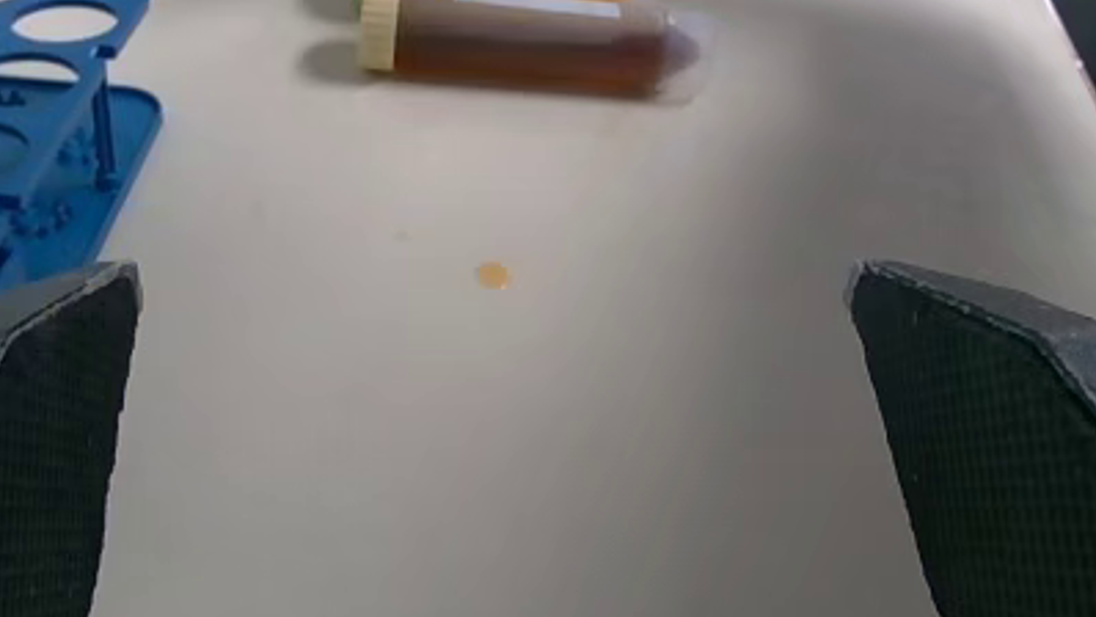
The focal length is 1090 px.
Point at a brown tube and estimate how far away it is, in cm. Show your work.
Pixel: (425, 28)
Edges: (361, 18), (696, 62)
Size in pixels = √((696 − 361)² + (62 − 18)²) = 338 px
True size ≈ 11.9 cm
Depth = focal length × true size ÷ size in pixels = 1090 × 11.9 ÷ 338 = 38.4 cm
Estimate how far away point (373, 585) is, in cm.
19.7
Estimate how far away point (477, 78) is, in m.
0.367
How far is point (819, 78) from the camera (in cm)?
38.1
